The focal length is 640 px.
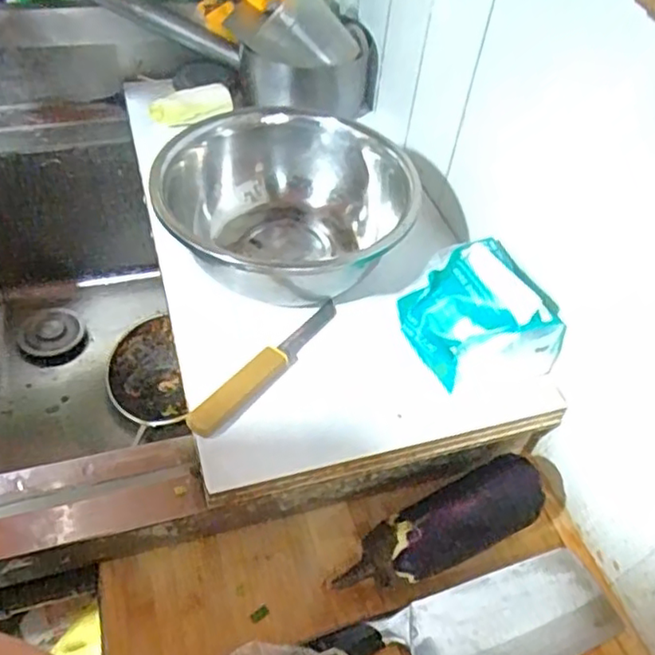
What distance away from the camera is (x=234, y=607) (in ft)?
1.590

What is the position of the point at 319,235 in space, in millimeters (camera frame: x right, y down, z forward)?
(-8, -95, 657)

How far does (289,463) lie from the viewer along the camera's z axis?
0.473 m

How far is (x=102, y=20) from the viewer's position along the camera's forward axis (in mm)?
772

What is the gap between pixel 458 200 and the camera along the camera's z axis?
2.137ft

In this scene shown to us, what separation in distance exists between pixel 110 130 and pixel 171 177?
0.949 ft

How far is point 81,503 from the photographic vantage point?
0.474 m

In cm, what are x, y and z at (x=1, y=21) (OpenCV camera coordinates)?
(-38.5, -36.1, 75.3)

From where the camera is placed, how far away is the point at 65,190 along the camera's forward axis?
83.0 cm

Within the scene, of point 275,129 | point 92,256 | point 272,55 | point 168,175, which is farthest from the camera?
point 92,256

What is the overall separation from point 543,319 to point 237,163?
1.077 ft

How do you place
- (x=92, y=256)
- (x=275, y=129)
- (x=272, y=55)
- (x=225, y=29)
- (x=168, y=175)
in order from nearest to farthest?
(x=168, y=175), (x=275, y=129), (x=272, y=55), (x=225, y=29), (x=92, y=256)

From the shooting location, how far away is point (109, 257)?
914 millimetres

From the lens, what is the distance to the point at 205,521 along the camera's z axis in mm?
489

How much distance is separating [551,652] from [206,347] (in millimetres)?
448

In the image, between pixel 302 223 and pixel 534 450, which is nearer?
pixel 534 450

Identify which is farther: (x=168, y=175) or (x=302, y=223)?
(x=302, y=223)

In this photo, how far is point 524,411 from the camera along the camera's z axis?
519 mm

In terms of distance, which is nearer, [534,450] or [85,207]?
[534,450]

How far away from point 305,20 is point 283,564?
58.4 centimetres

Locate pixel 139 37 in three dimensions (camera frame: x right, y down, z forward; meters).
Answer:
(-0.232, -0.357, 0.785)

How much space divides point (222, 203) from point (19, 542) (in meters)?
0.350

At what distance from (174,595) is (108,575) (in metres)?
0.057
